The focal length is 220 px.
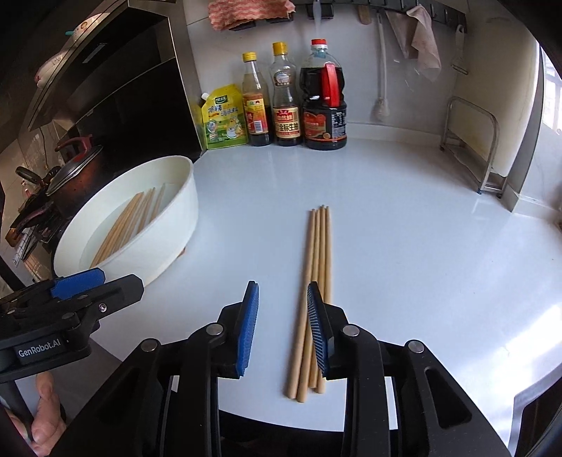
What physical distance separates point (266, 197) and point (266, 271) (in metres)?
0.146

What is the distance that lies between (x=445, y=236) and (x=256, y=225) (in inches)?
10.75

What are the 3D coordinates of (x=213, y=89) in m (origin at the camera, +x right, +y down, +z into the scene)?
(-0.190, -0.413, 0.468)

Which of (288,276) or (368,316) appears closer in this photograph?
(368,316)

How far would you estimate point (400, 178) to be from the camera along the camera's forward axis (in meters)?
0.349

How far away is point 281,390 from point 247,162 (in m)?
0.434

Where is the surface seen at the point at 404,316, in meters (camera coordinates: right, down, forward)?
(0.122, 0.077, 0.182)

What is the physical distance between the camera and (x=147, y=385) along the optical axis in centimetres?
4.6

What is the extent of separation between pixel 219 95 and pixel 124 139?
361 millimetres

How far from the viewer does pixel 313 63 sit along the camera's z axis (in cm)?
32.9

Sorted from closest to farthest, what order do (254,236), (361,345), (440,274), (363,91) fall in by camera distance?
(361,345) → (440,274) → (254,236) → (363,91)

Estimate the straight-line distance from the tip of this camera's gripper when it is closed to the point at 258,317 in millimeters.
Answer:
90

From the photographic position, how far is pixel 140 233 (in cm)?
19.2

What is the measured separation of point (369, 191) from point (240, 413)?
1.134 feet

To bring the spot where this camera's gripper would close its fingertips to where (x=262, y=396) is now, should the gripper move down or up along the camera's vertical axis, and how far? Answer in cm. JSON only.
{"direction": "down", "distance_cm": 9.8}

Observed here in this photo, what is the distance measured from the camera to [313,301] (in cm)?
10.4

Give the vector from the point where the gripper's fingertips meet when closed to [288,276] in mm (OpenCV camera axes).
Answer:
(6, 3, 107)

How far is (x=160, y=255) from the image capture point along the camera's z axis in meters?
0.230

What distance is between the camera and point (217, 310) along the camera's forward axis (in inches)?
8.46

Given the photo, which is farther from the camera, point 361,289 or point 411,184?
point 411,184

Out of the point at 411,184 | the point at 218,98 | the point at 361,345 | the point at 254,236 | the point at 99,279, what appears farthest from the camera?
the point at 218,98

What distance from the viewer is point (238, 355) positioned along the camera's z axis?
6.9 cm

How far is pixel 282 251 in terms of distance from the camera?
262 millimetres

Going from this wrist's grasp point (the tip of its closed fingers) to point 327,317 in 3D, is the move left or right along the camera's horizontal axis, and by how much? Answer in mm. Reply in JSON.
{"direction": "right", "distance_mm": 19}

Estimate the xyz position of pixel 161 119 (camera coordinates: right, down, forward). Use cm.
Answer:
(-33.8, -33.5, 46.5)

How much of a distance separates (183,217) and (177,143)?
0.400 meters

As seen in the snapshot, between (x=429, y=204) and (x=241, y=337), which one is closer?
(x=241, y=337)
